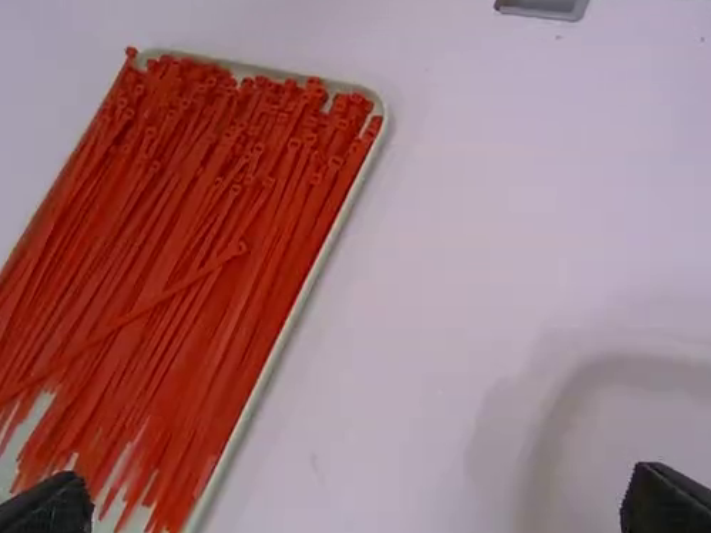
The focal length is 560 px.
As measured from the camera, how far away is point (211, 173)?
0.427 meters

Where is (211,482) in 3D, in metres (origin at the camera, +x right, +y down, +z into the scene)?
(-0.089, 0.133, 0.338)

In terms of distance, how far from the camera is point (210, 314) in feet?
1.261

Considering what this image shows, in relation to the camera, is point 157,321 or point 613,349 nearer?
point 613,349

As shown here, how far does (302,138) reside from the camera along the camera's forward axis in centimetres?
41.3

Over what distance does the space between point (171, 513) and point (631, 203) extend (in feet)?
1.120

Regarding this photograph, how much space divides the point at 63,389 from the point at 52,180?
0.648ft

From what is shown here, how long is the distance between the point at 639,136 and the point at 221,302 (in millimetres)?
293

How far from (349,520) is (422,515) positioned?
0.139 ft

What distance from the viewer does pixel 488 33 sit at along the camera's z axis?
42.1 cm

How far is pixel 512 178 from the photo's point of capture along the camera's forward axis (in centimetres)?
36.9

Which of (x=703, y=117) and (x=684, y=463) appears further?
(x=703, y=117)

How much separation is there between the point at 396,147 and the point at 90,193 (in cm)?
25.5

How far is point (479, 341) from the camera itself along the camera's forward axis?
33.3 cm

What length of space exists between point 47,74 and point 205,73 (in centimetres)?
19.2

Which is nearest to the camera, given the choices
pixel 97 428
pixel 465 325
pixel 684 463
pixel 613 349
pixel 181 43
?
pixel 684 463

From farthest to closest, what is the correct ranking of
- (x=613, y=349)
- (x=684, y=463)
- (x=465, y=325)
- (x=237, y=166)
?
(x=237, y=166)
(x=465, y=325)
(x=613, y=349)
(x=684, y=463)

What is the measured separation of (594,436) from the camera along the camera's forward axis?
0.965 feet

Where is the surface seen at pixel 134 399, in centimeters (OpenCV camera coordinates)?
(-15.1, 9.1, 37.6)

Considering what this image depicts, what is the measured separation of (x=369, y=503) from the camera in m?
0.314

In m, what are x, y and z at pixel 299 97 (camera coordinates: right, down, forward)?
(-0.042, -0.127, 0.429)

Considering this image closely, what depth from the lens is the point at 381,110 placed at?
16.27 inches
